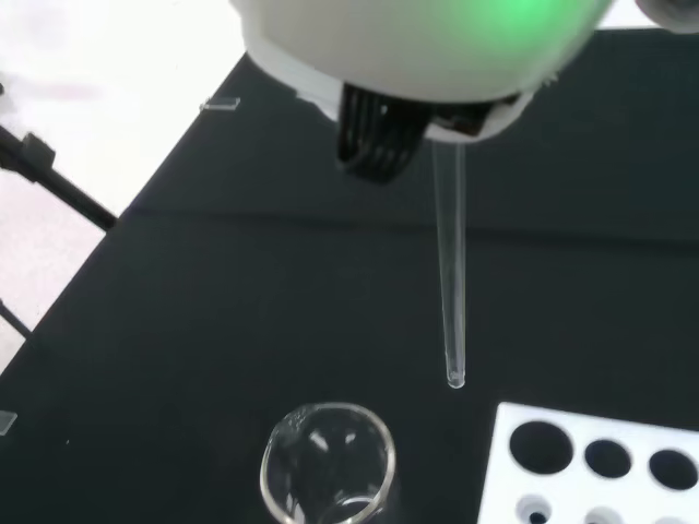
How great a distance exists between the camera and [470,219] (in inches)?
22.95

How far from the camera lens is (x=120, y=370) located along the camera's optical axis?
532 mm

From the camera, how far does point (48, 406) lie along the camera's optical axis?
519 mm

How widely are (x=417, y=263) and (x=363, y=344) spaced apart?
0.09 m

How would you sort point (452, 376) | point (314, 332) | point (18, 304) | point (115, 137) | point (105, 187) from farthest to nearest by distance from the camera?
1. point (115, 137)
2. point (105, 187)
3. point (18, 304)
4. point (314, 332)
5. point (452, 376)

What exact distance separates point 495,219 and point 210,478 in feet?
1.02

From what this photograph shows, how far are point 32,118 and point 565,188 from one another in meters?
2.31

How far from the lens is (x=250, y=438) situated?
1.533 ft

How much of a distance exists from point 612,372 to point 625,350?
21 millimetres

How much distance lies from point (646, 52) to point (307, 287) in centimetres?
45.6

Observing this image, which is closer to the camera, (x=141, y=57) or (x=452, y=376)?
(x=452, y=376)

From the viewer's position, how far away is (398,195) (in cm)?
62.3

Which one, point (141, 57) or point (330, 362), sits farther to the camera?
point (141, 57)

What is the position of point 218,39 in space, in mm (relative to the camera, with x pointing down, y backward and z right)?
(-868, -2601, -517)

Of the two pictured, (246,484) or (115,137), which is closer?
(246,484)

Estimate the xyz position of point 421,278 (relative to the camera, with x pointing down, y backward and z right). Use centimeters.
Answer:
(1.3, -54.4, 5.6)

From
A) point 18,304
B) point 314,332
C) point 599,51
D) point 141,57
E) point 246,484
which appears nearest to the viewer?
point 246,484

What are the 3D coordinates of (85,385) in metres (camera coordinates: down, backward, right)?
(0.096, -0.527, -0.209)

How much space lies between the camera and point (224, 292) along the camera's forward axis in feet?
1.88

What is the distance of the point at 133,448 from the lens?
1.571 feet

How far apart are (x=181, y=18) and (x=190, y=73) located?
49.0 centimetres

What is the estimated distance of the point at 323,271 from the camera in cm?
57.0

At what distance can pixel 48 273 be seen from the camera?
5.814ft
